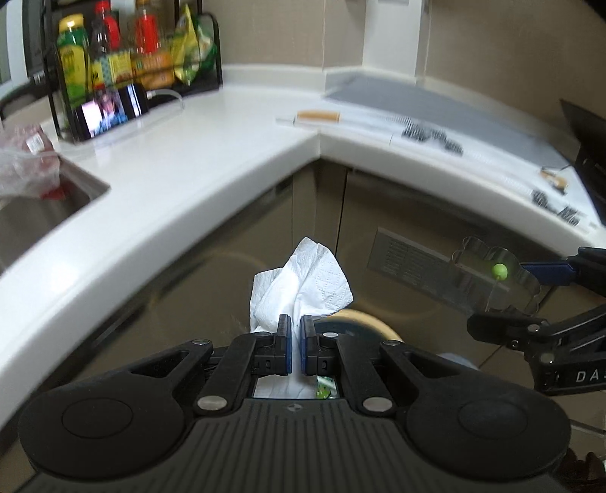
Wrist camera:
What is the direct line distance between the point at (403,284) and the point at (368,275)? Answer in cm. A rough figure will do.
About 7 centimetres apart.
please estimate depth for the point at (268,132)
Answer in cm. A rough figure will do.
Its depth is about 35 centimetres.
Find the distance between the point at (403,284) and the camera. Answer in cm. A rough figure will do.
About 45 centimetres.
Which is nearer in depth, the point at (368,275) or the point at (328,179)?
The point at (328,179) is nearer.
